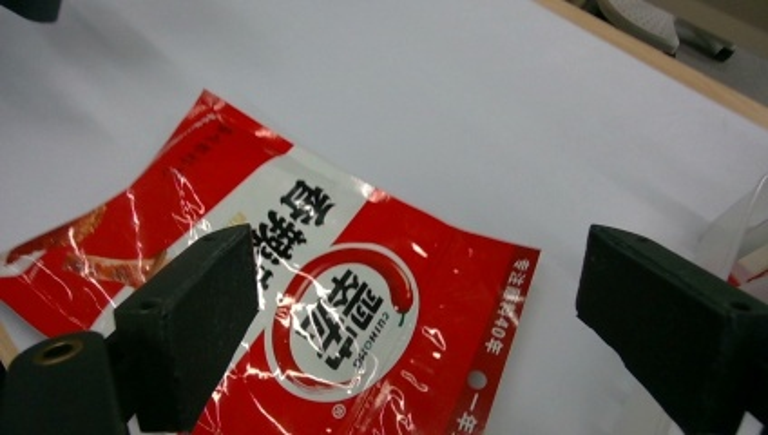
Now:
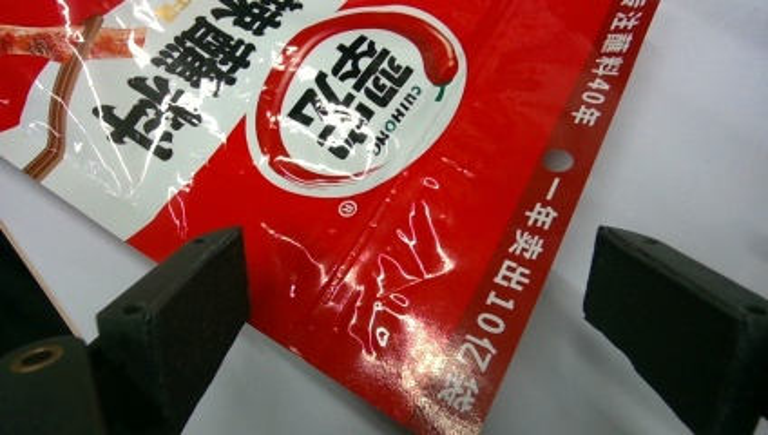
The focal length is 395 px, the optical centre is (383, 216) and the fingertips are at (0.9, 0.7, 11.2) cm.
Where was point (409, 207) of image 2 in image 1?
[381, 411]
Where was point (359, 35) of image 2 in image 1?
[347, 269]
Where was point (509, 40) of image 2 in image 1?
[446, 282]
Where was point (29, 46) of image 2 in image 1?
[112, 274]
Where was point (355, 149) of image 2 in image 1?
[344, 362]
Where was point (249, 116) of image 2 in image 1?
[267, 331]
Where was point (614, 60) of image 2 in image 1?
[510, 306]
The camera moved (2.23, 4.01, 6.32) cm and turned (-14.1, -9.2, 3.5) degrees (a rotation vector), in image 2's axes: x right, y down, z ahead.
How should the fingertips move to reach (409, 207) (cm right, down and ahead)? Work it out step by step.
In image 1: (381, 411)
Lens distortion: small
Without the rotation = (381, 411) rotated by (14.1, 9.2, -3.5) degrees = (451, 301)
Shift in y = 301 - 207 = 94 px
Pixels from centre = 301 - 216 = 85 px
Depth = (focal length * move down - pixels from centre * move ahead) / shift = (395 * 4.01 - 85 * 6.32) / 94 = (1583.95 - 537.2) / 94 = 1046.75 / 94 = 11.1 cm
Right of the camera = (x - centre x) * depth / focal length = (409 - 383) * 11.1 / 395 = 0.7 cm
Down from the camera = (y - centre y) * depth / focal length = (207 - 216) * 11.1 / 395 = -0.3 cm
Offset = (right, down, depth) - fingertips = (0.7, -0.3, 11.1) - (0.9, 0.7, 11.2) = (-0.2, -1.0, -0.1) cm
Would the fingertips close on that exact spot? yes
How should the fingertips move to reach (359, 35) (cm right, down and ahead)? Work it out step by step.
In image 1: (347, 269)
Lens distortion: small
Without the rotation = (347, 269) rotated by (14.1, 9.2, -3.5) degrees = (411, 171)
Shift in y = 171 - 35 = 136 px
Pixels from centre = 171 - 216 = -45 px
Depth = (focal length * move down - pixels from centre * move ahead) / shift = (395 * 4.01 - (-45) * 6.32) / 136 = (1583.95 - (-284.4)) / 136 = 1868.35 / 136 = 13.7 cm
Right of the camera = (x - centre x) * depth / focal length = (359 - 383) * 13.7 / 395 = -0.8 cm
Down from the camera = (y - centre y) * depth / focal length = (35 - 216) * 13.7 / 395 = -6.3 cm
Offset = (right, down, depth) - fingertips = (-0.8, -6.3, 13.7) - (0.9, 0.7, 11.2) = (-1.7, -7.0, 2.5) cm
Would the fingertips close on that exact spot? no
